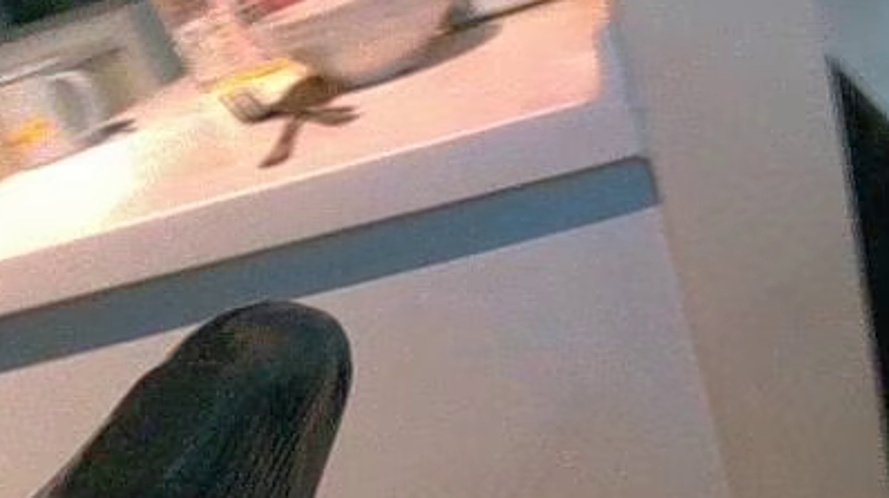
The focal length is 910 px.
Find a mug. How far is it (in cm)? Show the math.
Location: (48, 106)
Endpoints: (0, 131), (96, 83)
Span in pixels = sqrt((96 - 0)**2 + (131 - 83)**2) = 107 px
True span ~ 8.8 cm
Depth = focal length * true span / span in pixels = 910 * 8.8 / 107 = 74.8 cm
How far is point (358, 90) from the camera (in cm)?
65.4
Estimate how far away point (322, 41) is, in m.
0.626
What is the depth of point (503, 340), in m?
0.520
